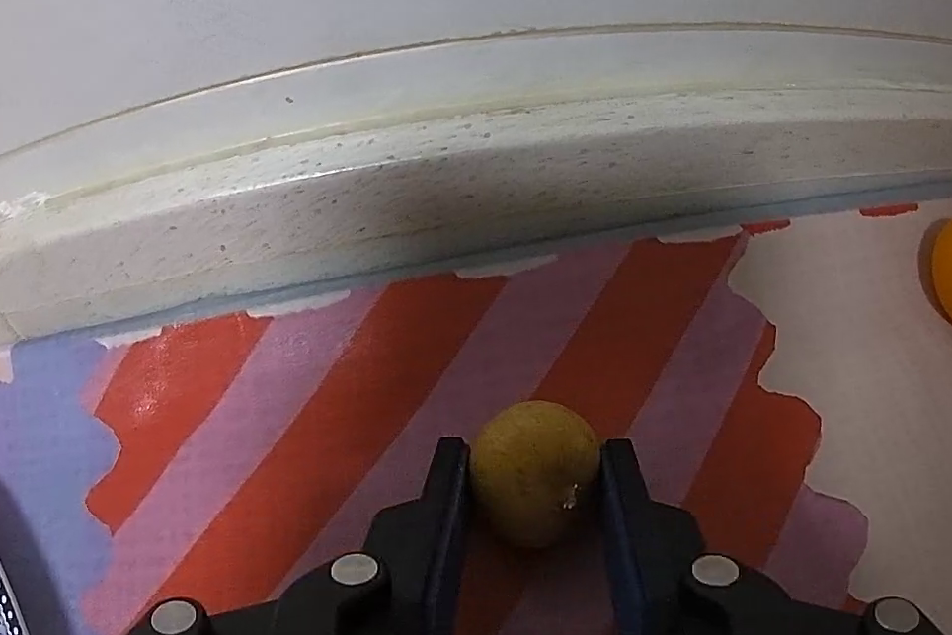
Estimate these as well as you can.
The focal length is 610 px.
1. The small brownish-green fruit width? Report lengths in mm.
around 24 mm
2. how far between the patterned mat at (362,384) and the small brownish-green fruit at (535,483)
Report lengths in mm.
around 52 mm
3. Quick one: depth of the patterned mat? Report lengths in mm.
around 136 mm
